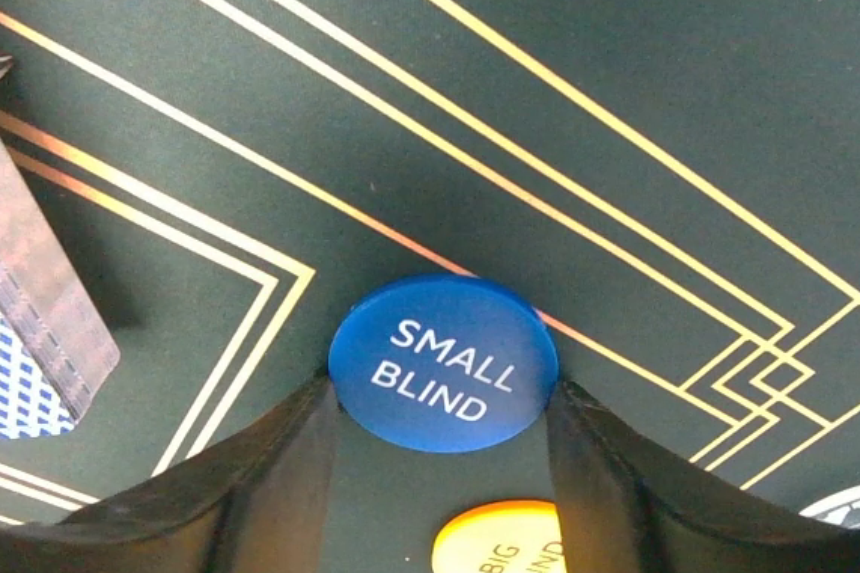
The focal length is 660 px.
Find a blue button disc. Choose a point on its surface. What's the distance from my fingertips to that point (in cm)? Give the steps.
Where the fingertips would meet: pixel (439, 388), depth: about 14.9 cm
Blue button disc: pixel (442, 353), depth: about 13.6 cm
Forward = object depth - fingertip depth = 13.6 - 14.9 = -1.3 cm
Right of the fingertips: about 0.1 cm
Down from the fingertips: about -0.9 cm
Distance = sqrt(forward^2 + right^2 + down^2) = sqrt((-1.3)^2 + 0.1^2 + (-0.9)^2) = 1.6 cm
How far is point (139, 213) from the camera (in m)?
0.121
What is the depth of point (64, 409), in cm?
11.2
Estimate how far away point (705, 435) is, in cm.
15.6
